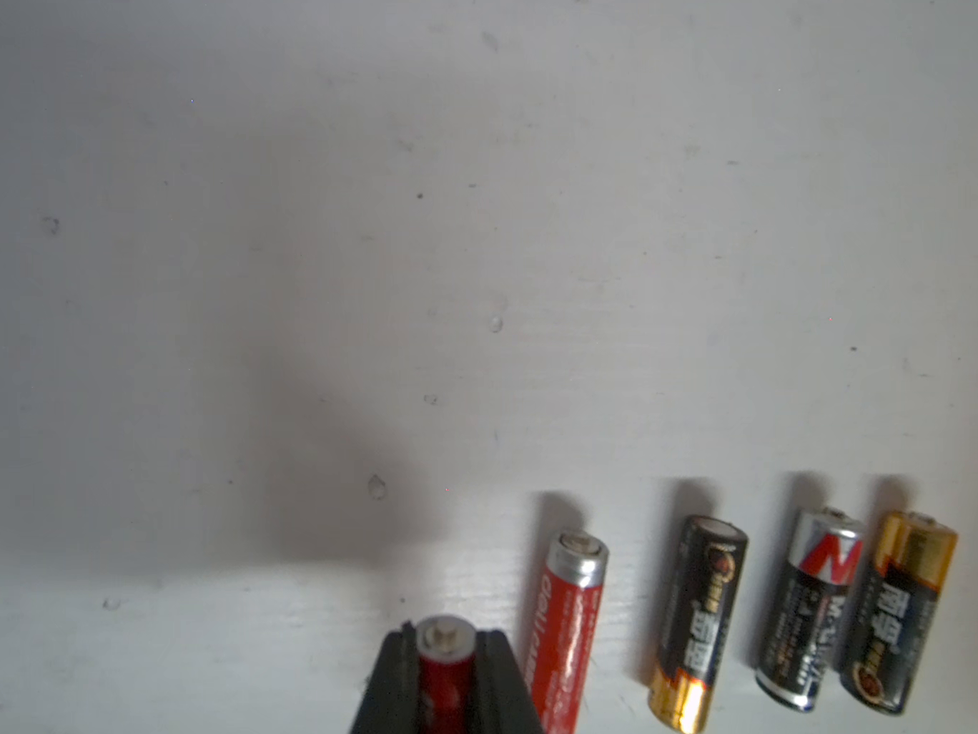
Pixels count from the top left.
What size is the black-and-silver battery seen at (828,534) along its longest edge, in cm? Leave out the unit. 5.0
What's the span of the black-and-gold battery seen at (709,557) along its longest direction, in cm? Leave out the unit. 5.1
How far is it from the black-and-gold battery seen at (709,557) over to the red battery seen at (576,563), in cm? Leave out the unit. 3.3
